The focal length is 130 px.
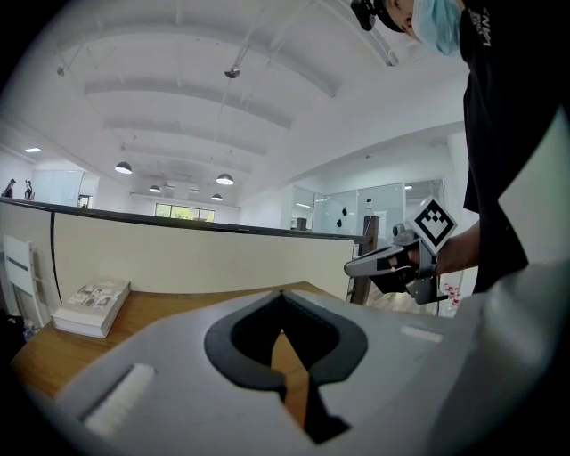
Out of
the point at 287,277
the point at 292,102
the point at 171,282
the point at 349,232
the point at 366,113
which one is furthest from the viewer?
the point at 349,232

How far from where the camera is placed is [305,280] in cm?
73.9

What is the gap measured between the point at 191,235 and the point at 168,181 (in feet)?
20.123

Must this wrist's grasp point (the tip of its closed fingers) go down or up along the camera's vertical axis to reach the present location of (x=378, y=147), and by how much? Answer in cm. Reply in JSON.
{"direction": "up", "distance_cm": 108.2}

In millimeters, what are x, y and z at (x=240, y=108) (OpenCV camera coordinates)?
(-937, -2666, 2390)

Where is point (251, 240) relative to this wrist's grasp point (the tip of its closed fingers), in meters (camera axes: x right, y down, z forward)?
(-0.142, 0.012, 0.462)

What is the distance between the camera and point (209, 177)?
5.021 m

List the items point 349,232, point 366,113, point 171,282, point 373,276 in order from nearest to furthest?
point 373,276 < point 171,282 < point 366,113 < point 349,232

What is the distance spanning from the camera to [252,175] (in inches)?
202.47

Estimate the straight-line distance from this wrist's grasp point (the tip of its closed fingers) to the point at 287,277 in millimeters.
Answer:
604

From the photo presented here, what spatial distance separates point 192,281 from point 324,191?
4658 millimetres

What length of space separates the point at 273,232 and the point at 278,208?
10.489 ft

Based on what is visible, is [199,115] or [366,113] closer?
[366,113]

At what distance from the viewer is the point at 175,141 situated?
3.034 meters

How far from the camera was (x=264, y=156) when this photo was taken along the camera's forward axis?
13.502 ft

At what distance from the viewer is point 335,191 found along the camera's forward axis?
13.570 feet

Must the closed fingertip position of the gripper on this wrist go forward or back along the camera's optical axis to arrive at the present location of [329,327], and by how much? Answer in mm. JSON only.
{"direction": "back", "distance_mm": 51}

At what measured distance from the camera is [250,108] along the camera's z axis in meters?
2.461

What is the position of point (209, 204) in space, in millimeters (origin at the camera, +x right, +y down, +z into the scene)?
(-2971, -882, 5077)

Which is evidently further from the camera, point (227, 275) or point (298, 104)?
point (298, 104)

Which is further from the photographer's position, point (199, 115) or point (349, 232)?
point (349, 232)

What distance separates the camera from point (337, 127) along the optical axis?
185.1 centimetres

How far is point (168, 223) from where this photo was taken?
0.401 metres

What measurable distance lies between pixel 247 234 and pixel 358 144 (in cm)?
196.5

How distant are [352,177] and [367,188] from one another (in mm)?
566

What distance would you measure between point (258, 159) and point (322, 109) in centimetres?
277.2

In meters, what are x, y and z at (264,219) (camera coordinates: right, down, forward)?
(-0.597, -0.208, 4.325)
